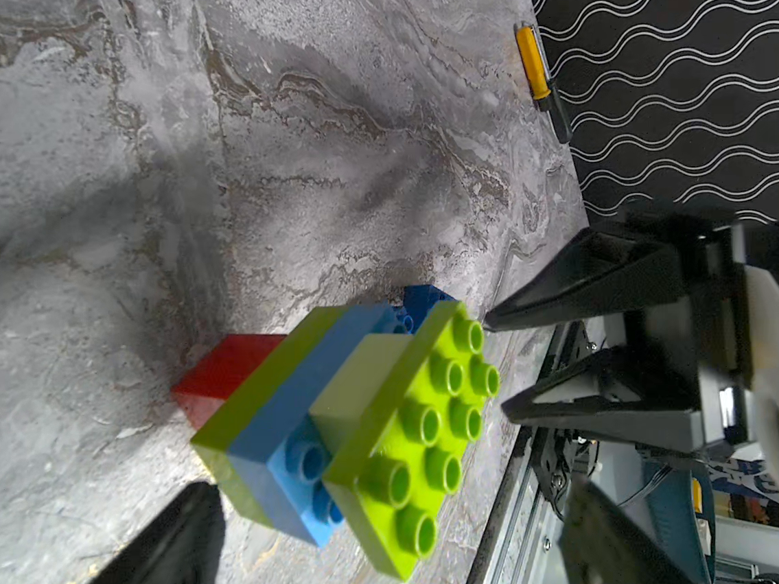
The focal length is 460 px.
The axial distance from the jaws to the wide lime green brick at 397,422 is 2 cm.
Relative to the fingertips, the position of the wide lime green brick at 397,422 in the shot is higher.
